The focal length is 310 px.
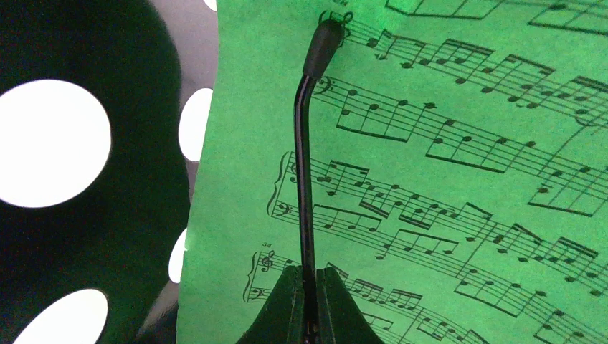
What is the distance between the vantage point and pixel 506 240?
13.0cm

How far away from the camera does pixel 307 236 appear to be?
9.0cm

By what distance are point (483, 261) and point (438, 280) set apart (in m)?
0.02

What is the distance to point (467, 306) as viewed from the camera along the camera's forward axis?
0.14m

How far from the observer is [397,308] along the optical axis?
14.4 centimetres

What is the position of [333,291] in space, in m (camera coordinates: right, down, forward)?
(0.007, 0.029, 0.074)

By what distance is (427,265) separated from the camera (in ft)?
0.45

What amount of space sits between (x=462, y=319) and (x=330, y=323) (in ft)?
0.39

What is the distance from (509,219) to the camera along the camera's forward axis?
0.13 metres

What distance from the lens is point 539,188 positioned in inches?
4.66

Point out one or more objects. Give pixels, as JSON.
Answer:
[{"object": "wire clip", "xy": [305, 179]}]

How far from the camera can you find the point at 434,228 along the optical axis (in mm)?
131

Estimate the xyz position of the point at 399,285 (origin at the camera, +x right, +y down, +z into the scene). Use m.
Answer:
(0.043, 0.052, 0.141)

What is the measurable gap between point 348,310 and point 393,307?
0.09 m
